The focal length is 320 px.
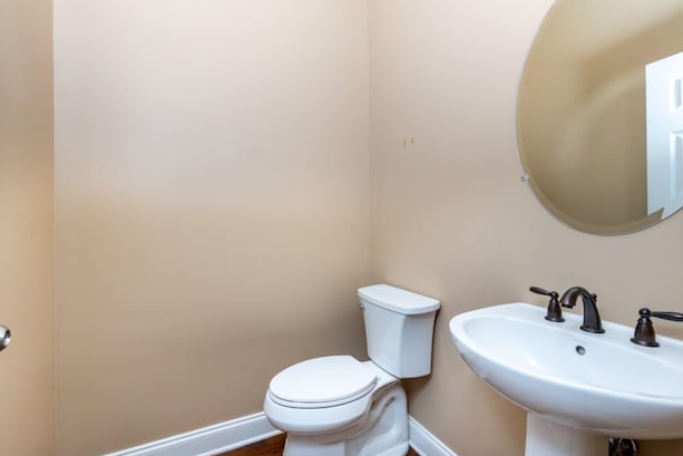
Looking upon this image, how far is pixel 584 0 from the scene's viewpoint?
889 mm

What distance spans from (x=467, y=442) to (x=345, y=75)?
1833mm

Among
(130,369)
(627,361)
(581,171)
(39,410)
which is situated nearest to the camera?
(627,361)

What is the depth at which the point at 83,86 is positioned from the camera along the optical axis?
49.8 inches

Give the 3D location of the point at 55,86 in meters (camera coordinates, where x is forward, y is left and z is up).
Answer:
(1.22, 1.09, 0.54)

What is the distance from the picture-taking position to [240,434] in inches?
61.1

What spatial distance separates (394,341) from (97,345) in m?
1.23

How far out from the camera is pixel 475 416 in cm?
121

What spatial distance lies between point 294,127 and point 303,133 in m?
0.05

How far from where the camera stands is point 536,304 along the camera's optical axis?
100 cm

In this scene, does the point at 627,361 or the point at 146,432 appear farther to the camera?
the point at 146,432

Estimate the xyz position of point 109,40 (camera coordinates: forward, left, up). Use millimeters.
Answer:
(1304, 943, 762)

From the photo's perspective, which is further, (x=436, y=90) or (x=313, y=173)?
(x=313, y=173)

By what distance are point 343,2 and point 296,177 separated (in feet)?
3.35

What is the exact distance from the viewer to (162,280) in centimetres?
140

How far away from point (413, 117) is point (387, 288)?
837 mm

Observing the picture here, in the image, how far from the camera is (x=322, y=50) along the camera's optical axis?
172cm

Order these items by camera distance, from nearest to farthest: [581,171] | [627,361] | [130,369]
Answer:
[627,361]
[581,171]
[130,369]

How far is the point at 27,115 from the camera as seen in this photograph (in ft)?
3.46

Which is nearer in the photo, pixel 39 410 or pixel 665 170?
pixel 665 170

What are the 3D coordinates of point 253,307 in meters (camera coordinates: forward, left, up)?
(1.57, 0.43, -0.39)

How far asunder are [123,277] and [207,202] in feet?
1.51

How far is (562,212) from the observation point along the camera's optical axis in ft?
3.09
